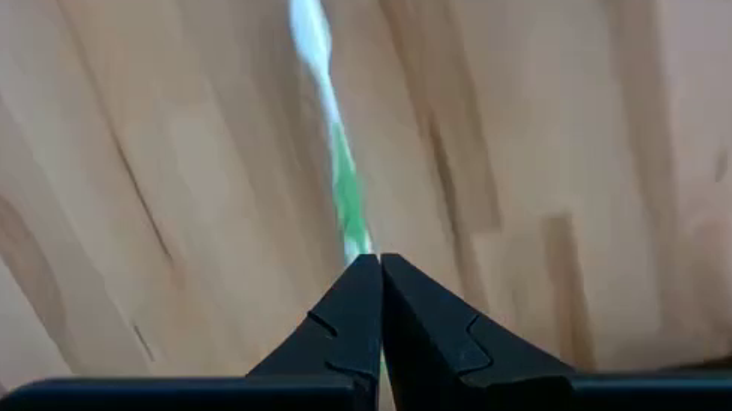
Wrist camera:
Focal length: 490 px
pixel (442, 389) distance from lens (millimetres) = 67
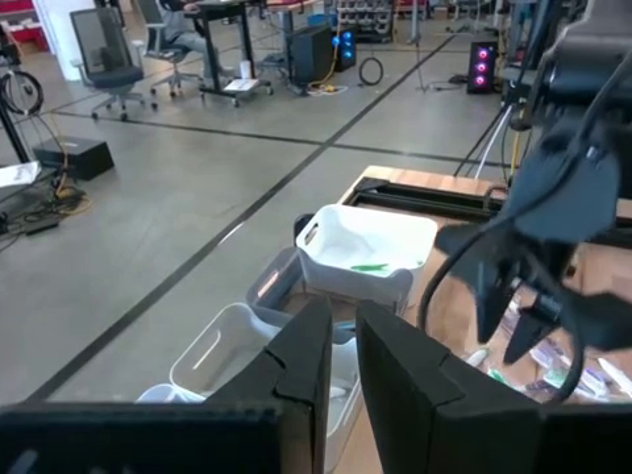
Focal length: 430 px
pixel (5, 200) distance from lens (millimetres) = 2712
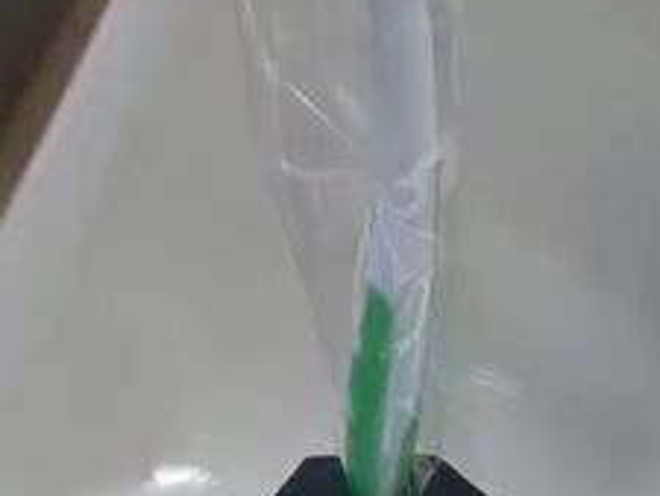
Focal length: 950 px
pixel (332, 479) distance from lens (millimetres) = 95
